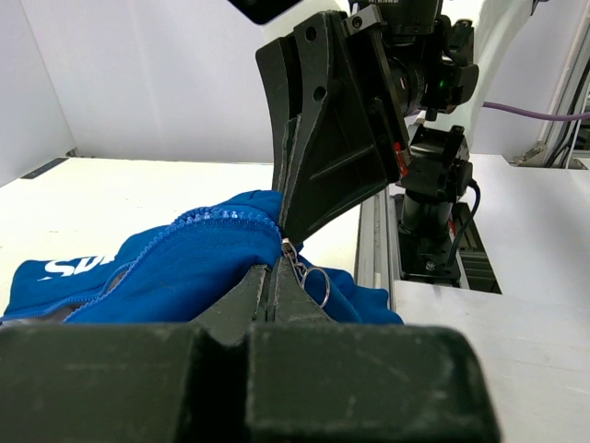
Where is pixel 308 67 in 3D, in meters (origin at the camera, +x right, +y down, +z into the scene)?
(0.011, -0.085, 0.194)

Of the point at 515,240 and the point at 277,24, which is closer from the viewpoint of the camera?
the point at 277,24

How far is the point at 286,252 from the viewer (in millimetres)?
168

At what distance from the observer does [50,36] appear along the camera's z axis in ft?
2.474

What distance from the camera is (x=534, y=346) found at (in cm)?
35.8

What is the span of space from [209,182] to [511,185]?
54.5cm

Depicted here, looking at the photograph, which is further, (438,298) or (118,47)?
(118,47)

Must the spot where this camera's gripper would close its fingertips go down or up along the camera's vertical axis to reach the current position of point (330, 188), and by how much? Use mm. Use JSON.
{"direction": "up", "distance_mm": 36}

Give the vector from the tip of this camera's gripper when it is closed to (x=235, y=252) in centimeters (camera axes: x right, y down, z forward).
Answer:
(-1.5, -0.6, -0.8)

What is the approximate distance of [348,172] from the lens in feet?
0.685

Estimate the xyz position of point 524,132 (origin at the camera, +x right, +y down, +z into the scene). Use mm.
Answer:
(457, -179, 694)

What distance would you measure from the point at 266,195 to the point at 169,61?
2.224 ft

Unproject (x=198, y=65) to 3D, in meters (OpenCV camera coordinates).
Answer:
(-0.181, -0.323, 0.731)

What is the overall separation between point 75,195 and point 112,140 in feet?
0.798

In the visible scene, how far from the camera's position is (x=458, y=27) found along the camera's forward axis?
0.968ft

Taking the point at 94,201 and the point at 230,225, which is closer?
the point at 230,225

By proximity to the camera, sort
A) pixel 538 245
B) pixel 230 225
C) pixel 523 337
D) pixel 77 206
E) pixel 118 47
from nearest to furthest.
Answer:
pixel 230 225, pixel 523 337, pixel 538 245, pixel 77 206, pixel 118 47

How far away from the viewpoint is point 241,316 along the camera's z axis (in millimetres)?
87

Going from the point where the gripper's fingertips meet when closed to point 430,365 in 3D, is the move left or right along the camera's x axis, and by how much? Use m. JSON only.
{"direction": "right", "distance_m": 0.018}

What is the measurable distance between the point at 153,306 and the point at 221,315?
5.5 cm

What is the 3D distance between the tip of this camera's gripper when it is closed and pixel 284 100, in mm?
105

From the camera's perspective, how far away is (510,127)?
0.694 m

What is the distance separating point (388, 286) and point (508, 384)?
0.151 metres

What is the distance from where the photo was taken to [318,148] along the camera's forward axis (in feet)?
0.633

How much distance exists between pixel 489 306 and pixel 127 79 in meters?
0.792

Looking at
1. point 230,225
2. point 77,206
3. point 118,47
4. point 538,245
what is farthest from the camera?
point 118,47

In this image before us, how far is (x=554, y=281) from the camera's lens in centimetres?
43.4
